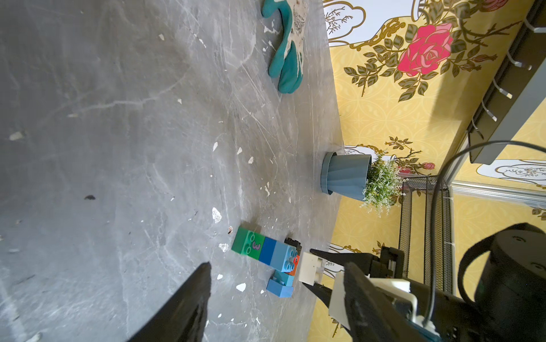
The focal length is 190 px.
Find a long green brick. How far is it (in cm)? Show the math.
Location: (247, 245)
Endpoints: (234, 238), (261, 248)
Apparent span = sqrt((261 - 234)^2 + (248 - 238)^2) = 29 px
True span ≈ 4.0 cm
Distance = focal length * true span / apparent span = 190 * 4.0 / 29 = 26.2 cm
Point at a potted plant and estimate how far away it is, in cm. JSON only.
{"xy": [366, 181], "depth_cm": 53.5}
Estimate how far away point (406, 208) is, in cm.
81.5
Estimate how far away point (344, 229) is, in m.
0.88
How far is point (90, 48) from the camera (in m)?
0.13
